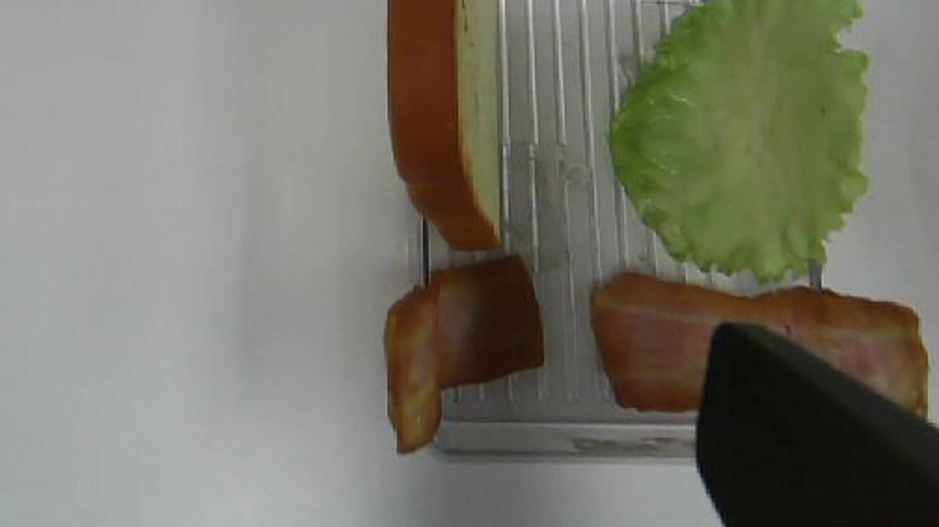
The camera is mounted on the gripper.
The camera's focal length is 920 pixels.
[INFO] forward fingertip travel left to the green lettuce leaf: 21.8 cm
[INFO] Tool tip up/down in camera frame to the bread slice near 444,17: up
[INFO] the green lettuce leaf lateral offset from jaws: 15.0 cm to the right
[INFO] depth at the bread slice near 444,17: 23.7 cm
